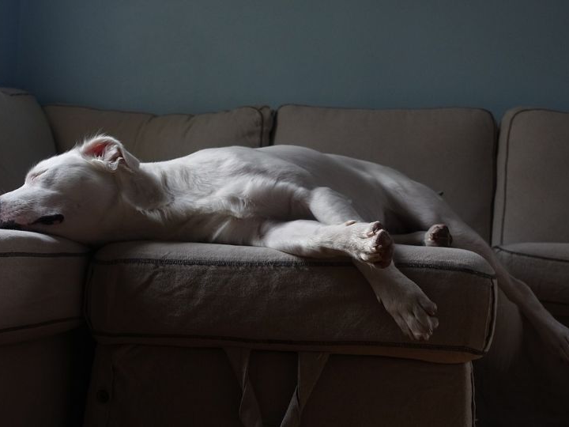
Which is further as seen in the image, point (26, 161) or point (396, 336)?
point (26, 161)

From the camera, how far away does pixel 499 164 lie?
9.08ft

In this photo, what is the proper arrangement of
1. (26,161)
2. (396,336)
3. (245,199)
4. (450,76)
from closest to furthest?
(396,336), (245,199), (26,161), (450,76)

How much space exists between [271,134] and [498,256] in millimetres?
1111

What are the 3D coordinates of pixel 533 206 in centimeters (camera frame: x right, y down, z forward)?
(93, -3, 261)

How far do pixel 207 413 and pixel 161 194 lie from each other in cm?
61

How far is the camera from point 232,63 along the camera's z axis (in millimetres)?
3266

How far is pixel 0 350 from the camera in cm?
145

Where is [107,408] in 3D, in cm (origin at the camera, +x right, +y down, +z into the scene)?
(-40, 44, 155)

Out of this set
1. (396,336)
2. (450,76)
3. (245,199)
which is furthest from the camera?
(450,76)

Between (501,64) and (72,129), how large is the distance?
75.0 inches

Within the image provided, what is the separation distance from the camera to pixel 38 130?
2.85 m

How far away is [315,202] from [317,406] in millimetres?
517

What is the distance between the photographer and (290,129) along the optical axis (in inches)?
112

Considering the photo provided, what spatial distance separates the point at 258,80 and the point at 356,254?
204 cm

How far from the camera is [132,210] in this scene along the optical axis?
5.80ft

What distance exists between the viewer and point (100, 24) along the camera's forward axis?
3412 mm

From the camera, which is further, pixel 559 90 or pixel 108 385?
pixel 559 90

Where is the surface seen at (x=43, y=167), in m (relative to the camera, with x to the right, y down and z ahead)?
(-0.63, -0.12, 1.79)

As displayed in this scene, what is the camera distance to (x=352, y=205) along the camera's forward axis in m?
1.92

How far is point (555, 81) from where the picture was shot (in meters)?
3.02

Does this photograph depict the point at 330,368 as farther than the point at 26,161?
No

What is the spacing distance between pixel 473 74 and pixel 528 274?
1.24 meters
